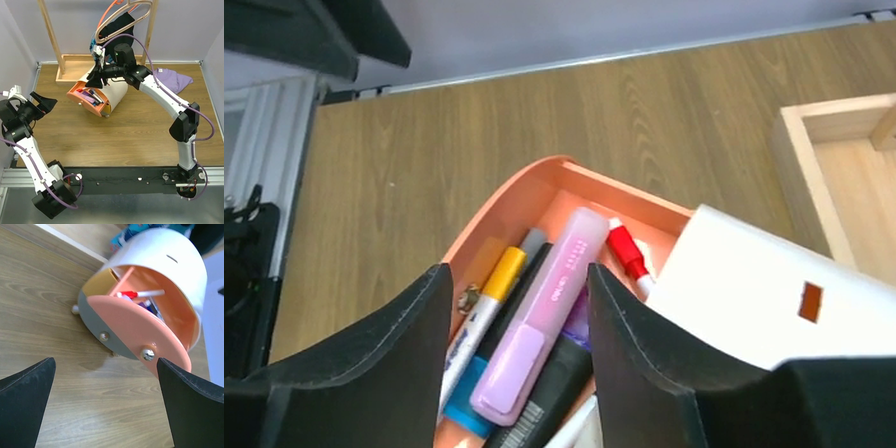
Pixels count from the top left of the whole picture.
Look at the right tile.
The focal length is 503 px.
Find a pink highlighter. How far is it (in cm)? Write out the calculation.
Position in the image: (542, 335)
Opposite edges: (488, 418), (593, 211)
Size in the image = sqrt((593 - 488)^2 + (418 - 211)^2) = 232 px
Actual size ≈ 11.8 cm
Distance = focal length * actual size / size in the image = 503 * 11.8 / 232 = 25.6 cm
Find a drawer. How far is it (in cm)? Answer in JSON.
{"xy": [510, 188], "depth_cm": 24.3}
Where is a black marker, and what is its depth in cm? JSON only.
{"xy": [535, 430], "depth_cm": 23.3}
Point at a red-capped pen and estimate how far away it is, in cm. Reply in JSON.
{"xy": [628, 255], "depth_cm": 26.8}
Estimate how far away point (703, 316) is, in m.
0.188
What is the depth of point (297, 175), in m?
0.575
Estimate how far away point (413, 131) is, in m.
0.581
